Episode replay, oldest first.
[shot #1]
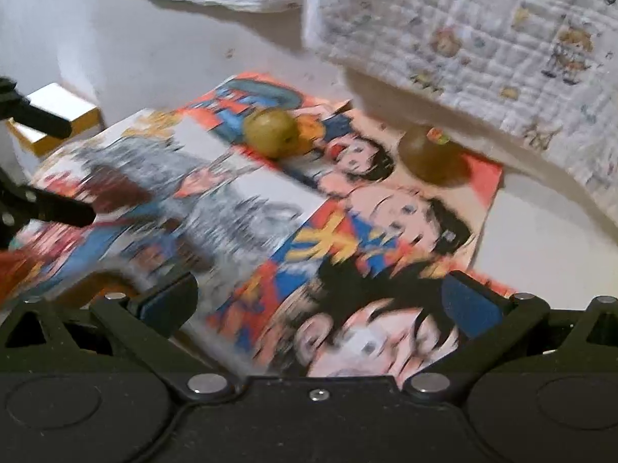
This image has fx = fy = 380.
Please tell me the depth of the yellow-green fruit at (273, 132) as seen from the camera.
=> 36 cm
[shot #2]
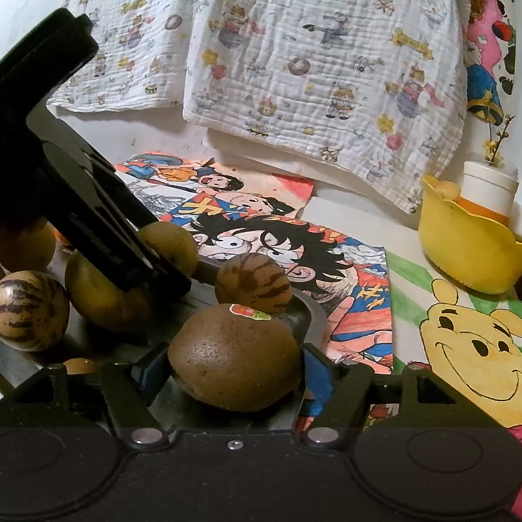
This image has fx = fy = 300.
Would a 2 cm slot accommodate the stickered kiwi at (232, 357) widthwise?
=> No
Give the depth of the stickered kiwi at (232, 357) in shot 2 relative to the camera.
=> 11 cm
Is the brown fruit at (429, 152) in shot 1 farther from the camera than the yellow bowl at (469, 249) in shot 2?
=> Yes
